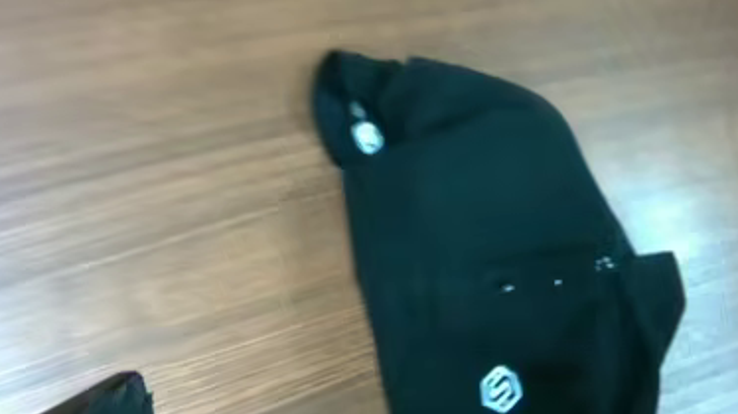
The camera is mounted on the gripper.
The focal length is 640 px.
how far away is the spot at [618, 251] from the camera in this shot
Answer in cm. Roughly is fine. About 37cm.
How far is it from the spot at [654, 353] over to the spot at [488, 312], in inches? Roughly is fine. About 4in.
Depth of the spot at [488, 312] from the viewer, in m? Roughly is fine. About 0.34m.
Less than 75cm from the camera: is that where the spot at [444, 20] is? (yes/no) Yes.
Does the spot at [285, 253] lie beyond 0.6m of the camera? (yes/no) No.
